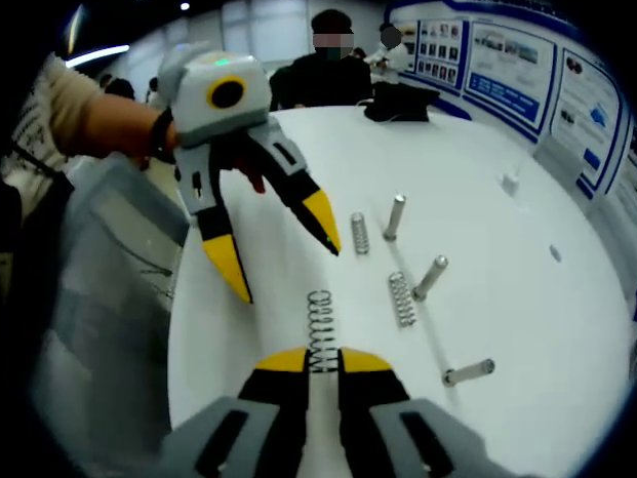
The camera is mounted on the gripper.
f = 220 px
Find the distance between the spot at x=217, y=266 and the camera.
125 millimeters
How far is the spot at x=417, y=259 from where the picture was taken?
218 millimeters
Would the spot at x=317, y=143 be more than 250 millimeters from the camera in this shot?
Yes
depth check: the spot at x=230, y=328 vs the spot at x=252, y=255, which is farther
The spot at x=252, y=255
